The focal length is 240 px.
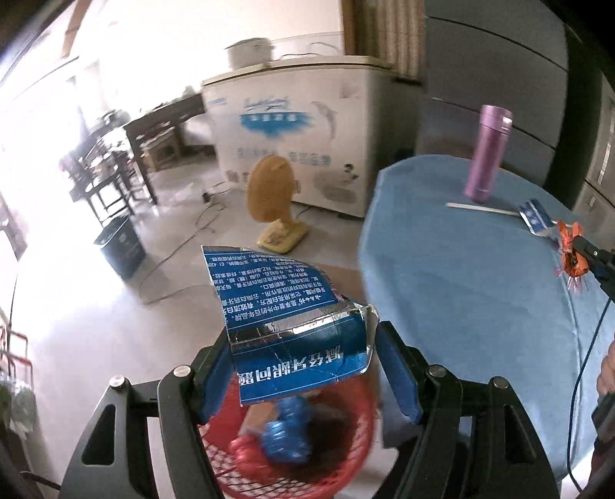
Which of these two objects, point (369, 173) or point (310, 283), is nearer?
point (310, 283)

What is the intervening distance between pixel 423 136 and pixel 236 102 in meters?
0.992

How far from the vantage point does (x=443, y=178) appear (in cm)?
46.4

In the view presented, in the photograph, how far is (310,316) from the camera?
0.101 meters

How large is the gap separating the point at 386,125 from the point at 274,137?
613 mm

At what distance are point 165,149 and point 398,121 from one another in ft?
8.795

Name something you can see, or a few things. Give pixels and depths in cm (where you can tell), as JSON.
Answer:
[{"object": "red mesh plastic basket", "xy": [340, 463]}, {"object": "torn blue foil-lined carton", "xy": [284, 326], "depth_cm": 9.5}]

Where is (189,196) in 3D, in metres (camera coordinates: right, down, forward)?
(-0.964, -0.549, 1.715)

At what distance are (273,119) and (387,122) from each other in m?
0.631

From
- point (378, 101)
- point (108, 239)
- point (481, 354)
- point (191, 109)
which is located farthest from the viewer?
point (191, 109)

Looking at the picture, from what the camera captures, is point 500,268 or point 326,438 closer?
point 326,438

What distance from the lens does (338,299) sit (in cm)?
11.3

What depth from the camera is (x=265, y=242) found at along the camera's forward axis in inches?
46.69

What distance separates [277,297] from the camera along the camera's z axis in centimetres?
10.5

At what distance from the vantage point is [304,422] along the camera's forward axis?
0.795ft

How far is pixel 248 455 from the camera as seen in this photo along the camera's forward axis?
0.694 ft

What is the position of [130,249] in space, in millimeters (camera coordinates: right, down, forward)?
(-1036, -84, 1109)

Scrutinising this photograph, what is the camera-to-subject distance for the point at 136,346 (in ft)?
2.761
